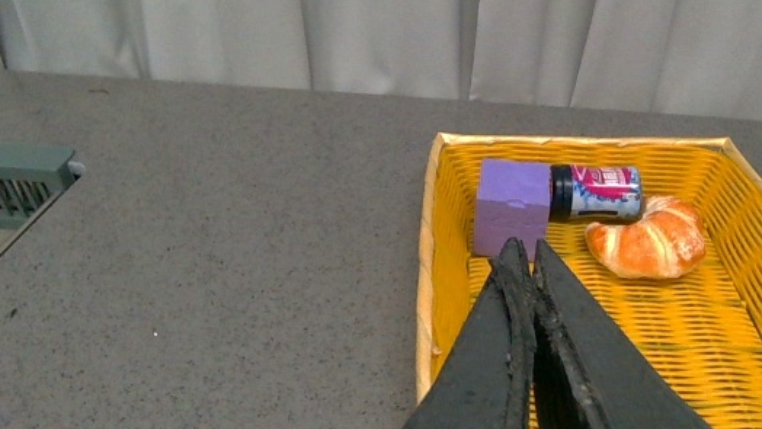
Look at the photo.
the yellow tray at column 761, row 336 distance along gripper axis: 22.2 centimeters
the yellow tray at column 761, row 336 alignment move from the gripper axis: right 21.0 centimeters; down 26.5 centimeters
